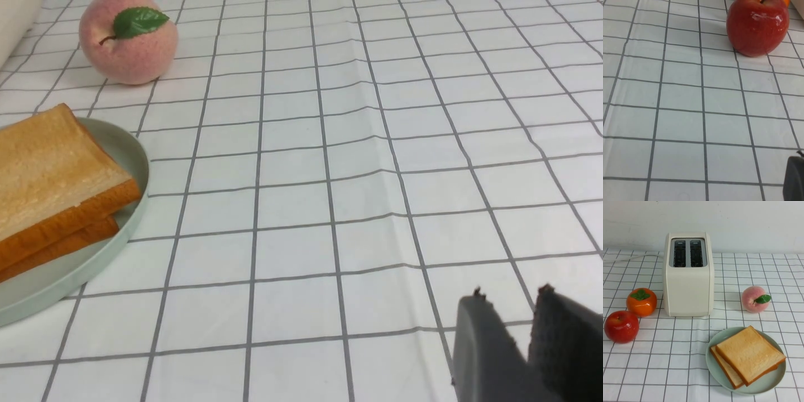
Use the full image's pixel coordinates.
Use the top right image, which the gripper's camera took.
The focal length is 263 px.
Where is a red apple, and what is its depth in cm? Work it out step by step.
Pixel: (757, 27)
Edges: (726, 28), (788, 28)
Size in the image = 788 - 726 = 62 px
True size ≈ 7.7 cm
Depth = focal length * true size / size in the image = 263 * 7.7 / 62 = 32.7 cm
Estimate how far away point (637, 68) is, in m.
0.30
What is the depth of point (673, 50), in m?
0.34
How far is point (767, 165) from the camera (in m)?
0.24
